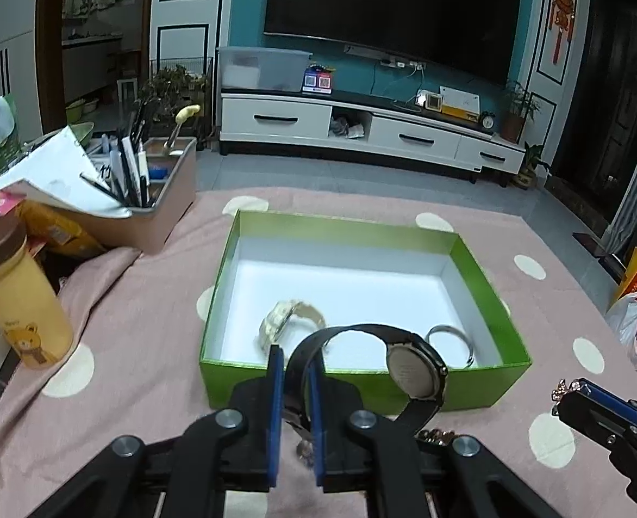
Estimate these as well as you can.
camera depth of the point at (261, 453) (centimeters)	7
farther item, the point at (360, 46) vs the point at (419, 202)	point at (360, 46)
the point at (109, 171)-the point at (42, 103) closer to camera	point at (109, 171)
